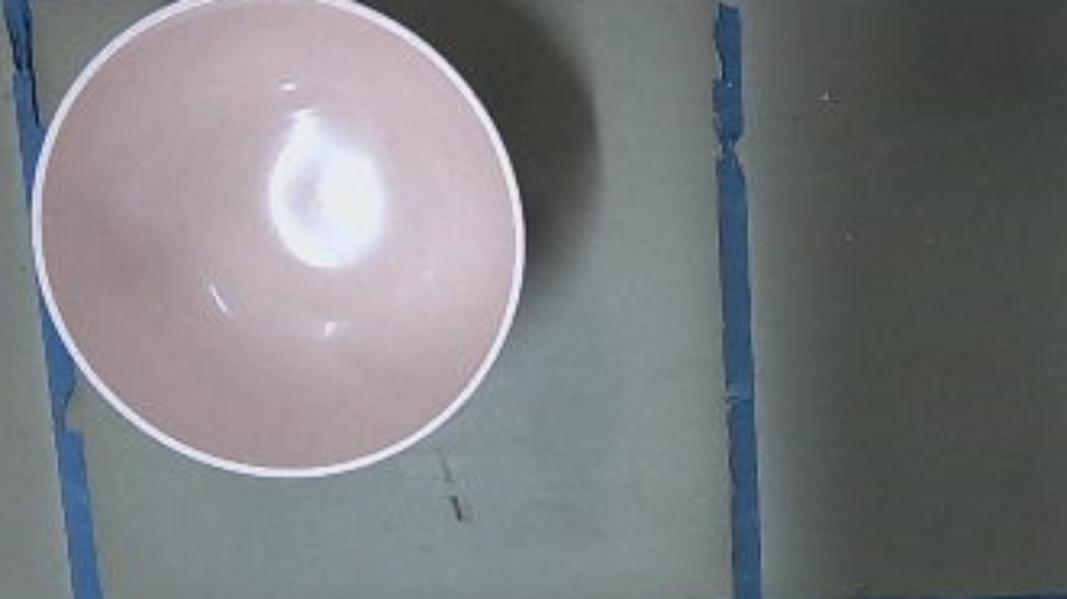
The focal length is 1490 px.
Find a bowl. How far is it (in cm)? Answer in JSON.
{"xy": [275, 204], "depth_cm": 50.9}
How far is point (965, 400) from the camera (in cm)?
51.5
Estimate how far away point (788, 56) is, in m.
0.497
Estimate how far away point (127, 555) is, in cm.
54.2
